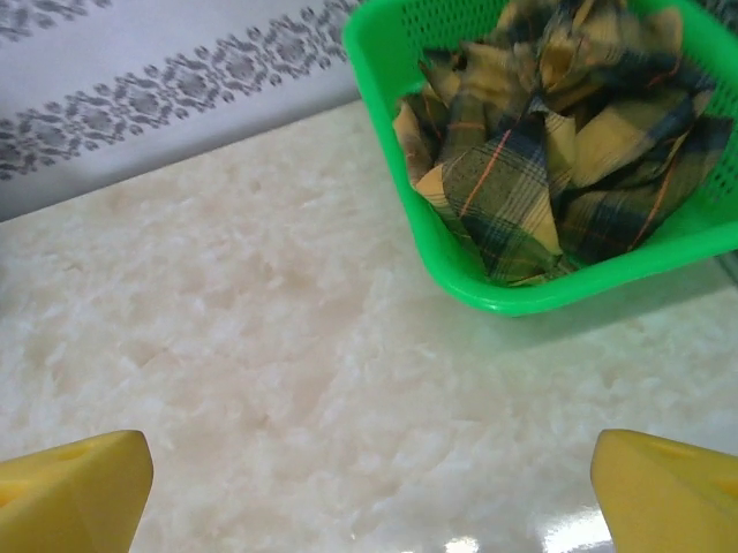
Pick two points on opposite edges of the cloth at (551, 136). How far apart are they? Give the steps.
Real size: about 19.8 cm
Edge pixels: (428, 200), (692, 63)
Apparent size = sqrt((692 - 428)^2 + (200 - 63)^2) = 297 px
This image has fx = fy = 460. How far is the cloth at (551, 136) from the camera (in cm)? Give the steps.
Distance from the camera = focal length * real size / apparent size = 460 * 19.8 / 297 = 30.7 cm
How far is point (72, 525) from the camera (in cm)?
7.0
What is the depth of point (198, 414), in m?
0.387
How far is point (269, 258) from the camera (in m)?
0.451
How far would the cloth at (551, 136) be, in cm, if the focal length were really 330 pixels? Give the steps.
Distance from the camera = focal length * real size / apparent size = 330 * 19.8 / 297 = 22.0 cm
